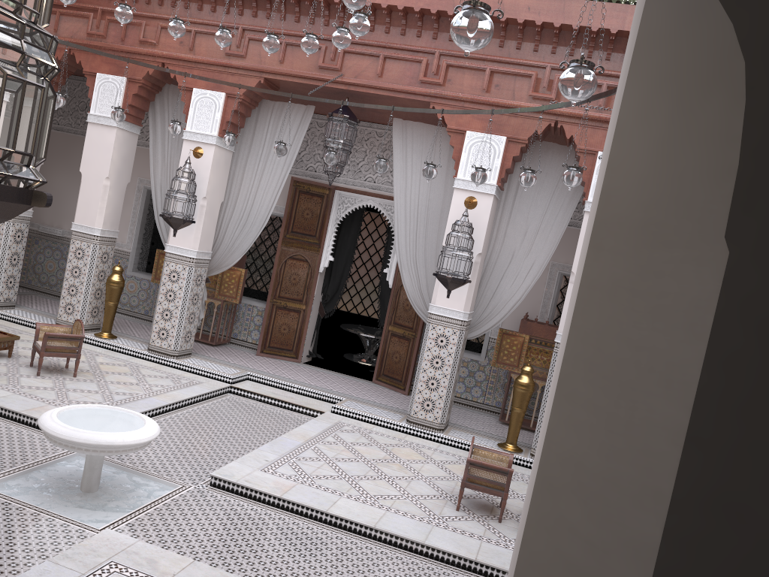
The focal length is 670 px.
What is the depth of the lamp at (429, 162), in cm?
335.5
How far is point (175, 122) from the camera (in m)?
3.740
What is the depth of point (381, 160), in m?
3.482
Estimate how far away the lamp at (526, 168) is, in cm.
288.8
